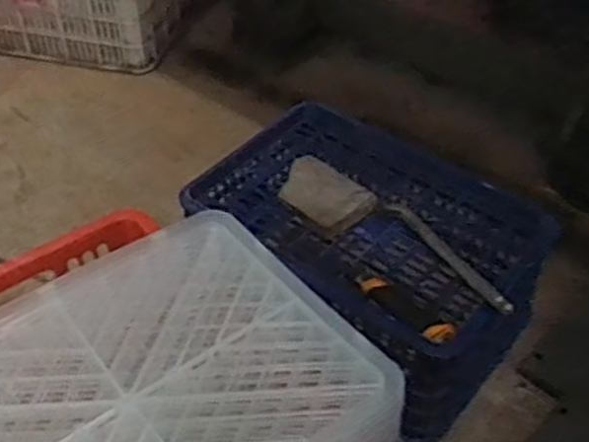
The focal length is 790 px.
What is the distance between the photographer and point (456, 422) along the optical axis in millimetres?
1121

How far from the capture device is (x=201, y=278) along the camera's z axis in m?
0.836

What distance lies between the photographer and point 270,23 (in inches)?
69.45

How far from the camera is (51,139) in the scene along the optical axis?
1.514 metres

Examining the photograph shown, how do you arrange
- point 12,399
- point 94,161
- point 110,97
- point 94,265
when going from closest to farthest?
point 12,399 < point 94,265 < point 94,161 < point 110,97

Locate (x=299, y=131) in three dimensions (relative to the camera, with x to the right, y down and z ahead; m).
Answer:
(0.008, -0.144, 1.281)

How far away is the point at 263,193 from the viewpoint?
1172 mm

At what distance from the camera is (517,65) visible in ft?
4.505

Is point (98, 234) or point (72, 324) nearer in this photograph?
point (72, 324)

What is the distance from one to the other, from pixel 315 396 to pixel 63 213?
83.8 centimetres

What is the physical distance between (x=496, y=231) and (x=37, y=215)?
80.4 cm

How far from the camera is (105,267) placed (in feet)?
2.721

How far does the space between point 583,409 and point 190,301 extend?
23.03 inches

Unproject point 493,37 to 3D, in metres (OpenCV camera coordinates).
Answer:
(0.361, -0.332, 1.430)

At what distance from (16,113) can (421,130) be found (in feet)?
2.653

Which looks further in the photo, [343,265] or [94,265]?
[343,265]

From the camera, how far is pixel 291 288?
81.6 cm

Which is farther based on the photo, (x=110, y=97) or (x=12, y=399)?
(x=110, y=97)

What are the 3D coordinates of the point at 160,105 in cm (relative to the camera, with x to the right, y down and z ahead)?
(-25.8, -22.3, 153.3)

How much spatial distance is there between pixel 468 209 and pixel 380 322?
0.857 ft

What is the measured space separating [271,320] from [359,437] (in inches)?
5.96

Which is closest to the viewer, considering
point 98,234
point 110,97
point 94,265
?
point 94,265

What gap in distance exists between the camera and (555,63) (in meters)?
1.326
